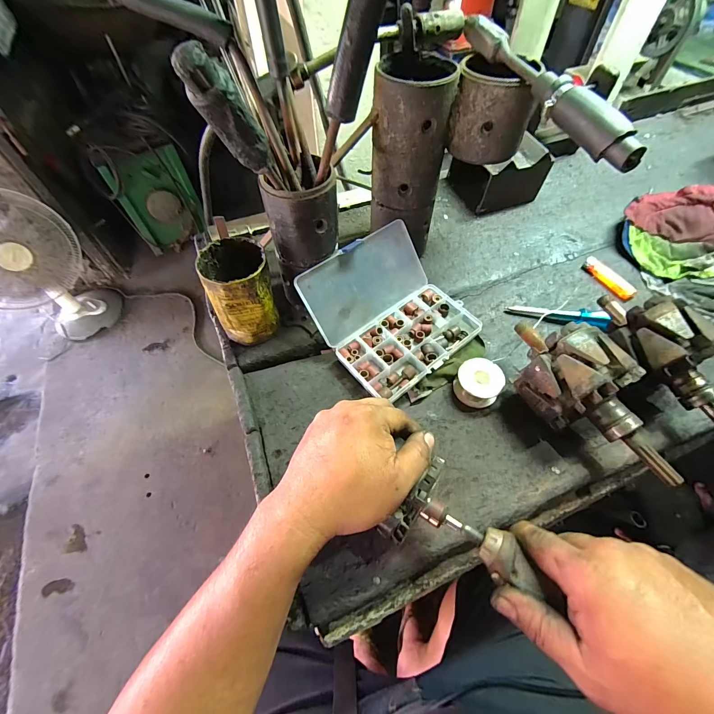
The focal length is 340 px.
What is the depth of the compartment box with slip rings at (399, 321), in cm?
42.1
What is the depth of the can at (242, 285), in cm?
41.3
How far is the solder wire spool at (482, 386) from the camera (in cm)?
41.0
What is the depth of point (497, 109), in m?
0.345
